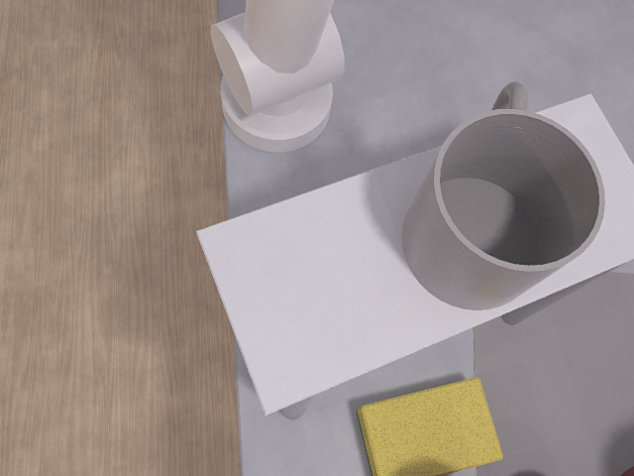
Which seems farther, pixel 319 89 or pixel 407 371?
pixel 319 89

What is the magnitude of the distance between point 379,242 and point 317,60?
0.236m

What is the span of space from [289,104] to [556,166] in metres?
0.323

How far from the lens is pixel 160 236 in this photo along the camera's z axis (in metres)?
1.257

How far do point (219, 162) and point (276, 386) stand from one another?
995mm

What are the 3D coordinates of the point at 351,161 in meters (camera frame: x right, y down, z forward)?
(0.035, -0.079, 0.667)

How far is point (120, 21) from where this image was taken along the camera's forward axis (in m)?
1.407

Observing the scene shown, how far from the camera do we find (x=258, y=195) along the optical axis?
0.648 m

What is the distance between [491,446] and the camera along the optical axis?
0.546m

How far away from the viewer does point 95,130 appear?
132.0cm

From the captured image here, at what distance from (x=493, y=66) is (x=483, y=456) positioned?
1.374 ft

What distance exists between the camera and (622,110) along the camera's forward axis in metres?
0.710

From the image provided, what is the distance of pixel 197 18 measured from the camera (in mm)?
1423

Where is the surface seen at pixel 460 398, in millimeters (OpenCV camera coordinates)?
(124, 139, 557)

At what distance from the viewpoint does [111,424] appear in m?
1.140

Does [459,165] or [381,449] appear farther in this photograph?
[381,449]

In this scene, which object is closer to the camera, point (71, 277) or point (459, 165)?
point (459, 165)
